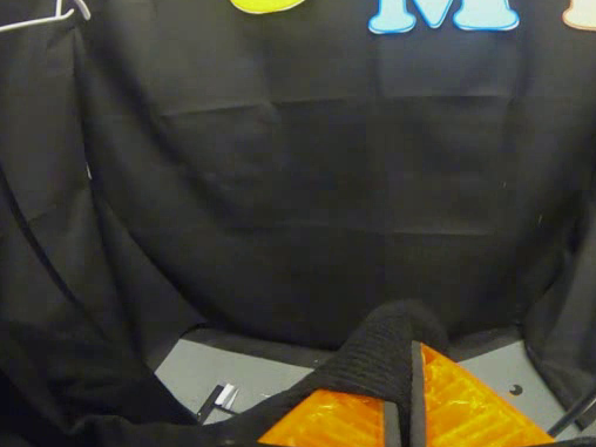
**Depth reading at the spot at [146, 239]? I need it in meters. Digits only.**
1.34

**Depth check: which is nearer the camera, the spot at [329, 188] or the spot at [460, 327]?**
spot at [329, 188]

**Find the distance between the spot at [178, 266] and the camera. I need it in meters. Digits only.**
1.38

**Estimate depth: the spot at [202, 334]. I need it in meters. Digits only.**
1.46

